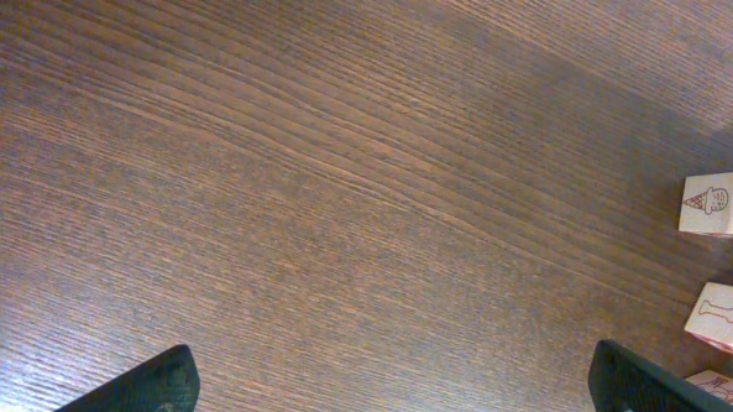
Input: Is the pale block at pixel (732, 202) right of the gripper or left of it?
(1) left (2) right
Output: (2) right
Input: Measured only along the gripper's pointing direction, how far away from the fingertips is the pale block at pixel (732, 202)?
(1) 0.107m (2) 0.051m
Output: (1) 0.107m
